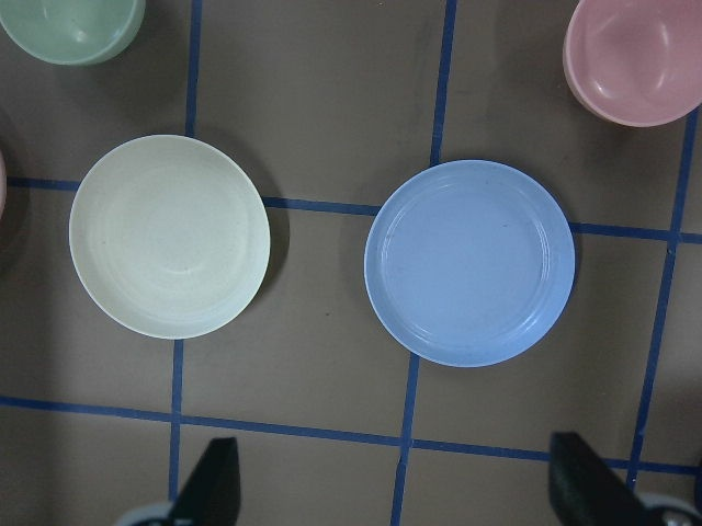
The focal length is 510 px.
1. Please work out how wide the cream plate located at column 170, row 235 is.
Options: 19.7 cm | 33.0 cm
19.7 cm
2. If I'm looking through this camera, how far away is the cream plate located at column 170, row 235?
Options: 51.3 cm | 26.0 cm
51.3 cm
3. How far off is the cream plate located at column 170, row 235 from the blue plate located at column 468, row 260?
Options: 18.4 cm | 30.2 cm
30.2 cm
